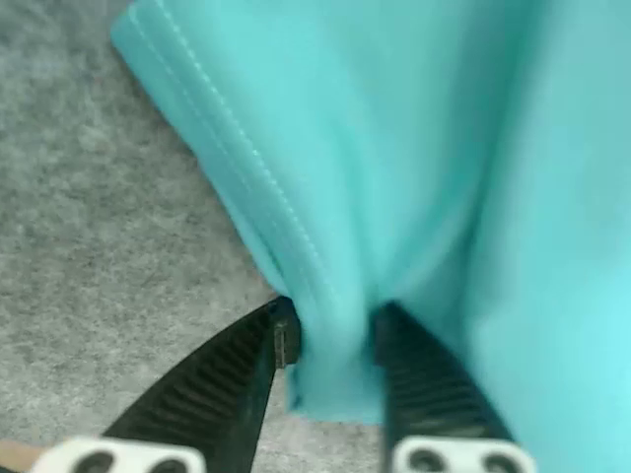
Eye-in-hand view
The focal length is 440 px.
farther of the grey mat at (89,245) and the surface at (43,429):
the surface at (43,429)
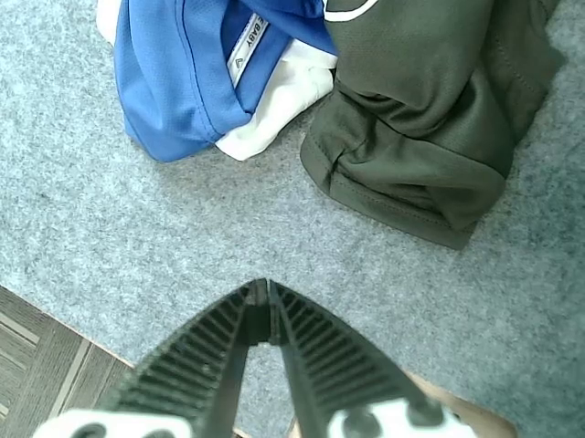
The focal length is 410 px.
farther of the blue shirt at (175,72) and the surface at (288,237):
the surface at (288,237)
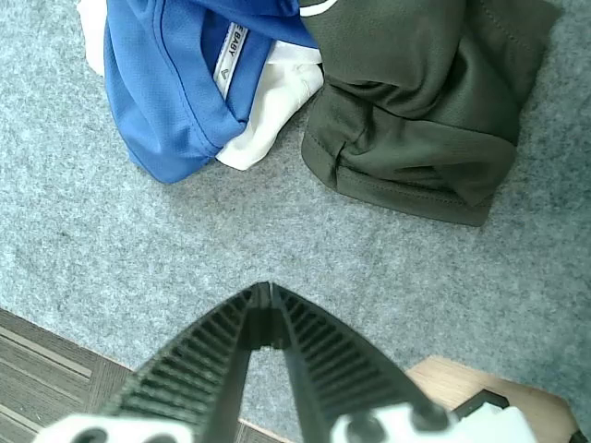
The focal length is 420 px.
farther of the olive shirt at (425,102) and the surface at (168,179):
the surface at (168,179)
